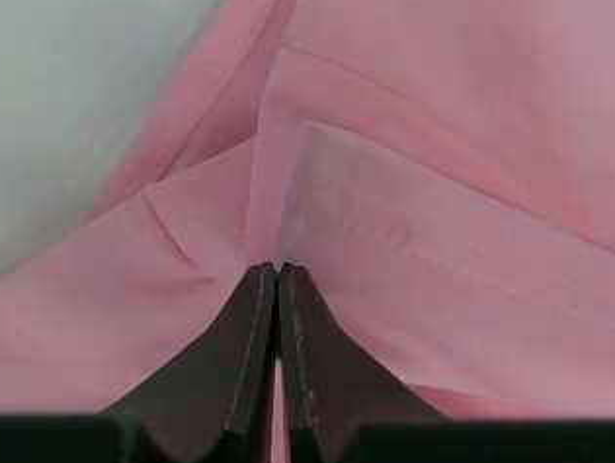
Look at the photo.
(1) Guess how far the t-shirt seen at 535,161 is from the lens. [cm] Use a full sentence.
Solution: In camera coordinates, the t-shirt seen at 535,161 has a depth of 22 centimetres.
(2) How far from the camera would you say the surface at 395,55 is? [cm] Use a full sentence.
Solution: The distance between the lens and the surface at 395,55 is 22 centimetres.
(3) depth of the surface at 114,200
[cm] Use a full sentence.
Solution: From where the picture was taken, the surface at 114,200 is about 22 centimetres away.
(4) Between the t-shirt seen at 535,161 and the surface at 459,331, what's the distance? [cm] Use a full sentence.
Solution: From the t-shirt seen at 535,161 to the surface at 459,331 it is 5 centimetres.
(5) Could you estimate how far the surface at 520,362 is from the camera? [cm] Use a full sentence.
Solution: Looking through the camera, the surface at 520,362 is about 22 centimetres away.
(6) From the surface at 588,24, how far is the surface at 114,200? [cm] Use a full sentence.
Solution: Measured point to point, the surface at 588,24 and the surface at 114,200 are 15 centimetres apart.
